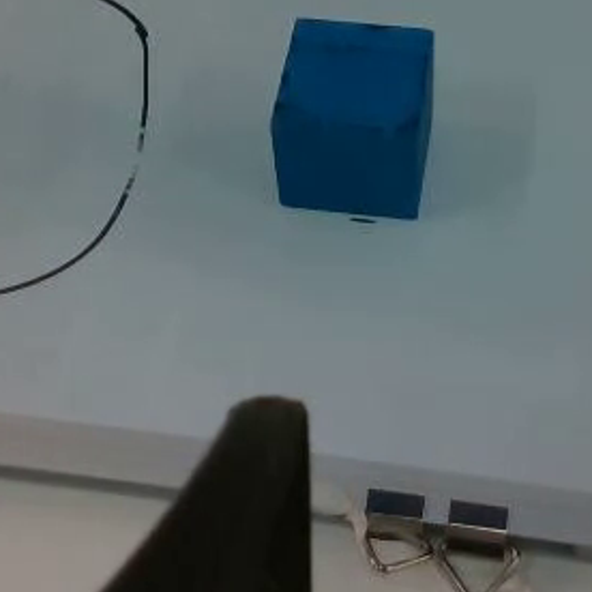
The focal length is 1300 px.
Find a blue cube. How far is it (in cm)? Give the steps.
Location: (354, 101)
Opposite edges: (344, 211), (360, 23)
Span in the image = √((360 − 344)² + (211 − 23)²) = 189 px
Physical span ≈ 6.8 cm
Distance = focal length × physical span ÷ span in the image = 1300 × 6.8 ÷ 189 = 46.8 cm
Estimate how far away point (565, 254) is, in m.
0.458
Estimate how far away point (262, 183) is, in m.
0.484
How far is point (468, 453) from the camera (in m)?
0.412
